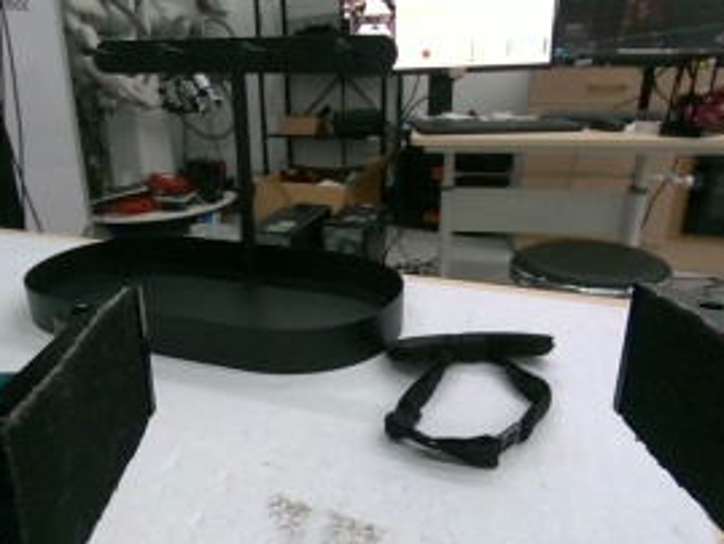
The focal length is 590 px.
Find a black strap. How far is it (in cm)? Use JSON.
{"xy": [442, 348], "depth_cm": 35.1}
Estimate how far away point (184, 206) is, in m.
3.006
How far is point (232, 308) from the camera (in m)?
0.452
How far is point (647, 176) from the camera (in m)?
1.757
